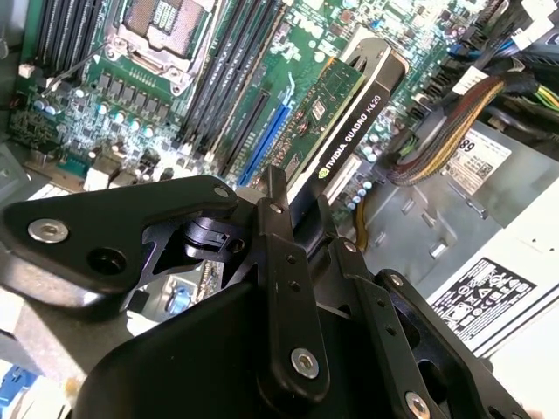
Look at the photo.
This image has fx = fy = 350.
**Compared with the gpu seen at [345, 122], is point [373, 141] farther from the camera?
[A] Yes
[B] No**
A

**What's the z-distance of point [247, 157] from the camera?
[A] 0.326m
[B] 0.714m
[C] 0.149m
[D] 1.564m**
A

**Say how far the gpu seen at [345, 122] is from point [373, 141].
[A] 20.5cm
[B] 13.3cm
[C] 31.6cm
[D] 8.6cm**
A

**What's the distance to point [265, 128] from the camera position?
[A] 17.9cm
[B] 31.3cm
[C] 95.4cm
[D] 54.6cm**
B

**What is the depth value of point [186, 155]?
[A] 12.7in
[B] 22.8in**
A

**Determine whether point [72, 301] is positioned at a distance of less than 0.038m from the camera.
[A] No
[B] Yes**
A

